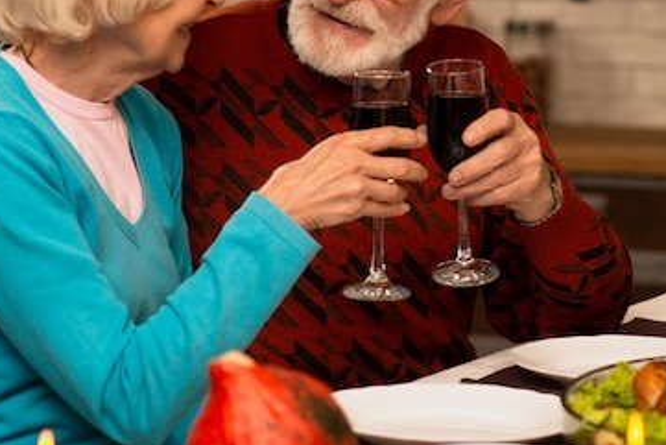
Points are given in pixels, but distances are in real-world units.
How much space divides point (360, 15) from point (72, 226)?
0.76 metres

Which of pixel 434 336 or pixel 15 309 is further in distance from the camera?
pixel 434 336

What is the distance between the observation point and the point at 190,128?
2.53m

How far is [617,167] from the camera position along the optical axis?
13.8ft

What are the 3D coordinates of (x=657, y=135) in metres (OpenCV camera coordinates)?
(0.85, -0.23, 4.67)

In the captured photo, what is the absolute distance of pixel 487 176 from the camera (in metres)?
2.19

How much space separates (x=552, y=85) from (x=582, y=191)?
25.8 inches

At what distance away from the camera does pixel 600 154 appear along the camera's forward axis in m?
4.24

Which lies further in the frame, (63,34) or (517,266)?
(517,266)

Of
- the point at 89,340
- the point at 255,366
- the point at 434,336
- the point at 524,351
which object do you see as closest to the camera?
the point at 255,366

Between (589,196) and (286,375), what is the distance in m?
2.90

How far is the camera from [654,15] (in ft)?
15.7

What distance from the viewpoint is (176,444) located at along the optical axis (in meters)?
2.15

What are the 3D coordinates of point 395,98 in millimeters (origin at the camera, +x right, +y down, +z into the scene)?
(73, -143, 2087)

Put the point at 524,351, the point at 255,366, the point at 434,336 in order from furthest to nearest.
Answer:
the point at 434,336 > the point at 524,351 > the point at 255,366

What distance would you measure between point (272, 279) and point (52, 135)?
1.00 ft

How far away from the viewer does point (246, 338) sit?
5.94ft

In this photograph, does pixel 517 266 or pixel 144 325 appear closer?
pixel 144 325

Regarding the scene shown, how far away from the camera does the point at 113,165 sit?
2.08m

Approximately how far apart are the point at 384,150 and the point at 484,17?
9.42 feet

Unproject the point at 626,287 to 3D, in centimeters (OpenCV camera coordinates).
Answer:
(41, 9, 250)

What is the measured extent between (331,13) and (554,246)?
1.46ft

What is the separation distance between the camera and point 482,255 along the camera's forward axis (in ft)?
8.63
